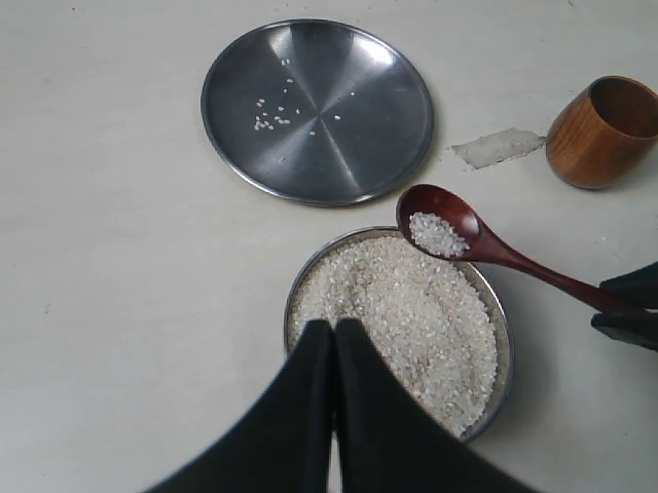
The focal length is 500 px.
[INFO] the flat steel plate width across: 8.0 inches
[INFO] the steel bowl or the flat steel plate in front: the steel bowl
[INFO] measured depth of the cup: 15.5 inches
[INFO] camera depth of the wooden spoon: 12.8 inches
